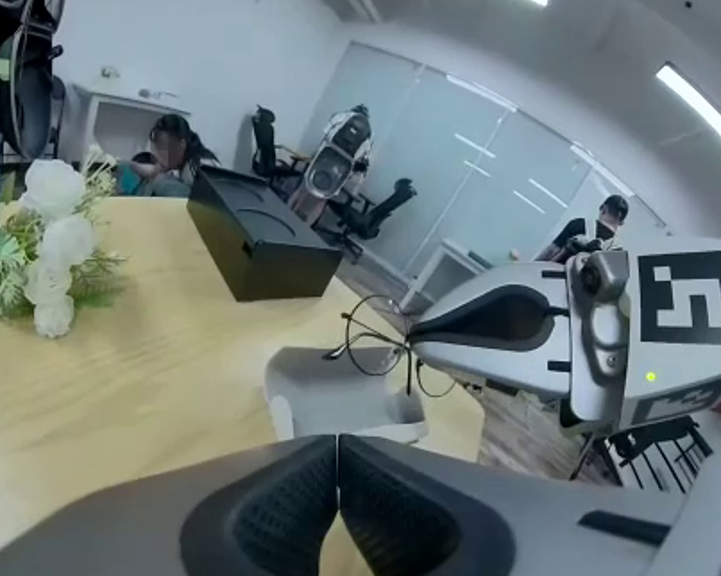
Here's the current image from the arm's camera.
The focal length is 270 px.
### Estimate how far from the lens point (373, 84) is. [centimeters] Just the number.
324.2

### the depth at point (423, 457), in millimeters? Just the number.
82

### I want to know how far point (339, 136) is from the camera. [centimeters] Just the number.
233.3

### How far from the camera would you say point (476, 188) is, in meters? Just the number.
3.125

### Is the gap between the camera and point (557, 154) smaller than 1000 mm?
no

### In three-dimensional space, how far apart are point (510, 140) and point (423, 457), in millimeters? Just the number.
3830

